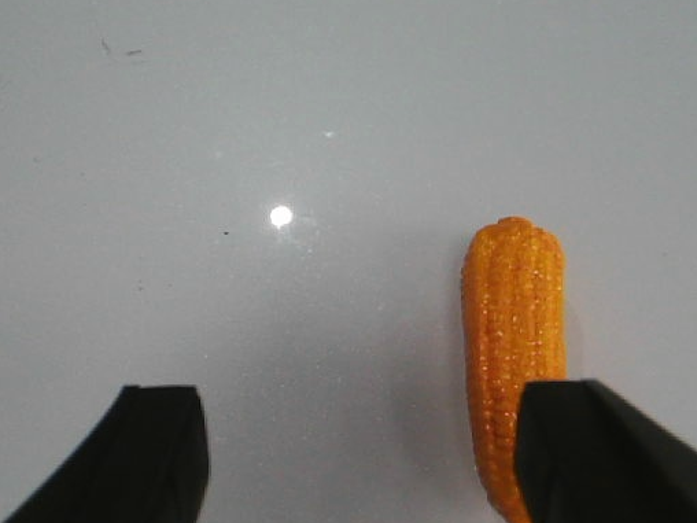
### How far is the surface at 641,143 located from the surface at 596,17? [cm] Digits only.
9.7

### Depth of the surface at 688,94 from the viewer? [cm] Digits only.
38.6

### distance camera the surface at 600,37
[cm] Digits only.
41.1

